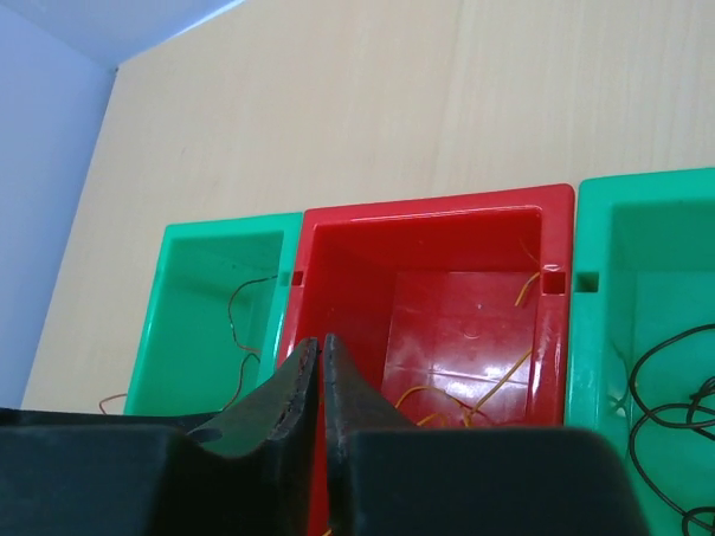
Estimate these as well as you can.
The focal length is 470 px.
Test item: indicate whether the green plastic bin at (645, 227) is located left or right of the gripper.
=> With respect to the fingers, the green plastic bin at (645, 227) is located on the right.
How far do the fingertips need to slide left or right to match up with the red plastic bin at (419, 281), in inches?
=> The lateral move that lines the hand up with the red plastic bin at (419, 281) is 2.0 in to the right.
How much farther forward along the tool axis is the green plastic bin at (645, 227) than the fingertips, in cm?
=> Looking down the gripper's axis, the fingertips are behind the green plastic bin at (645, 227) by 3.5 cm.
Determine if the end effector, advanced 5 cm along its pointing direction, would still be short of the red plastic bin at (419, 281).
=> Yes
